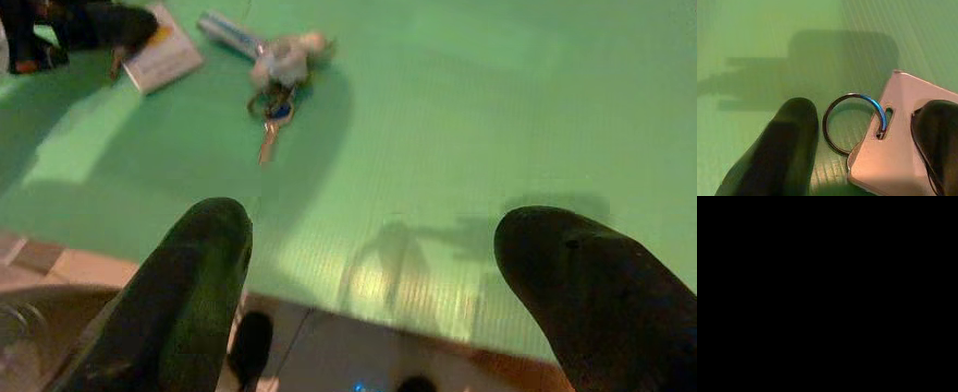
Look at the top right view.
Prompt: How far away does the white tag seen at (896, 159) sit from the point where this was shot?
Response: 0.096 m

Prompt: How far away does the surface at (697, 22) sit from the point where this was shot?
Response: 0.136 m

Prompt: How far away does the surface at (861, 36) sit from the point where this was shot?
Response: 0.131 m

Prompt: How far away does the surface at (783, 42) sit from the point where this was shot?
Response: 0.129 m

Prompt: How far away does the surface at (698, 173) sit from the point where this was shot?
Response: 0.108 m

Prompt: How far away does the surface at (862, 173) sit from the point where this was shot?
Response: 0.094 m

